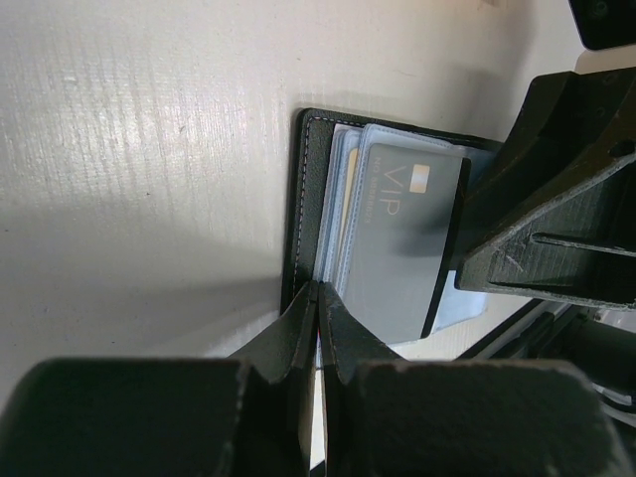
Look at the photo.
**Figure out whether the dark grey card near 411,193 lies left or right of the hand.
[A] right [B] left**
A

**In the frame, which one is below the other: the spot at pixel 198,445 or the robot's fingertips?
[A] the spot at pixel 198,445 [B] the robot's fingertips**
A

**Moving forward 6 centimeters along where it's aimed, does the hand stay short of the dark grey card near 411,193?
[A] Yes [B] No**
B

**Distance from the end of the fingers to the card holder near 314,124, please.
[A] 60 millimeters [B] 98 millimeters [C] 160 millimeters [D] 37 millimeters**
A

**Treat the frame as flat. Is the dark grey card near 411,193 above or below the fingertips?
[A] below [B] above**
B

